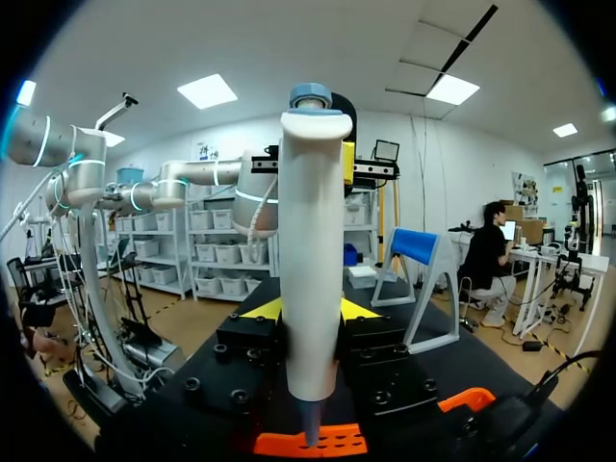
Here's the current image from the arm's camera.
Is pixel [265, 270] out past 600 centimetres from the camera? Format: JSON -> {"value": false}
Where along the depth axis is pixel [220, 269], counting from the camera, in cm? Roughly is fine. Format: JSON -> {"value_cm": 262}
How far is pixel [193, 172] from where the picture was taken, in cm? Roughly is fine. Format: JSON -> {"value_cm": 67}
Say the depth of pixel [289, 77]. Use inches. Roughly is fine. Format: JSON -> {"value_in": 72}
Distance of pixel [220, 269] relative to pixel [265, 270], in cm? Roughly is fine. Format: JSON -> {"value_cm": 67}
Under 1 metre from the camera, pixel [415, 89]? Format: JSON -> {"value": false}
